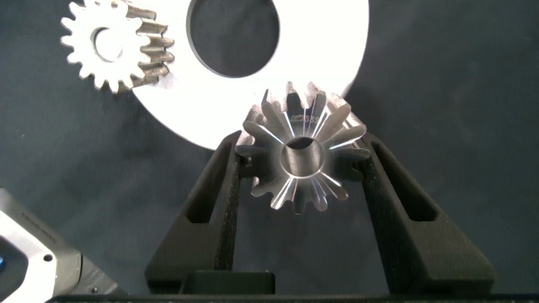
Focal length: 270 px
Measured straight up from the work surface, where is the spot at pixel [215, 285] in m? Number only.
0.120
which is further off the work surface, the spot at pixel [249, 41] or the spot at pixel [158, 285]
spot at pixel [158, 285]
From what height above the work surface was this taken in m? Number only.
0.164
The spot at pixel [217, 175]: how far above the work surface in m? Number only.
0.078
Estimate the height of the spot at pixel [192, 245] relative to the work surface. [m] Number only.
0.108
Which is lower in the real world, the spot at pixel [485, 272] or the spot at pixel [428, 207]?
spot at pixel [428, 207]
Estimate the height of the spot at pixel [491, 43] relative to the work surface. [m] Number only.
0.000
